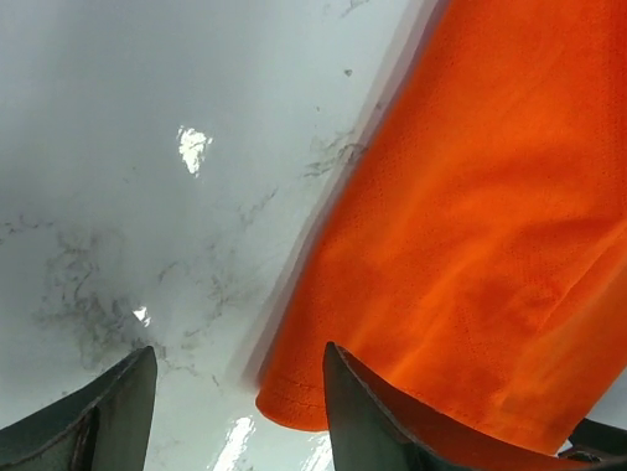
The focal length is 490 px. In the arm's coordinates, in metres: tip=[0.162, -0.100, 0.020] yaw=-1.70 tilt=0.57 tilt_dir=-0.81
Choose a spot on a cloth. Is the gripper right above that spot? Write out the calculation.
Cloth: at (467, 269)
Going straight down, the gripper lands at: (221, 338)
Offset right in the image ≈ 0.098 m
Offset up in the image ≈ 0.012 m
Image right, in the arm's axes = (cos(yaw), sin(yaw)) = (cos(-1.70), sin(-1.70)) = (-0.129, -0.992)
Image up, in the arm's axes = (-sin(yaw), cos(yaw)) = (0.992, -0.129)
Move = offset right × image right + offset up × image up = 0.098 × (-0.129, -0.992) + 0.012 × (0.992, -0.129) = (-0.001, -0.099) m
Goal = tip + move = (0.162, -0.100) + (-0.001, -0.099) = (0.161, -0.199) m
Length of the move = √((-0.001)² + (-0.099)²) = 0.099 m
Lined up (within 0.02 m)? 0.099 ≥ 0.02, so no
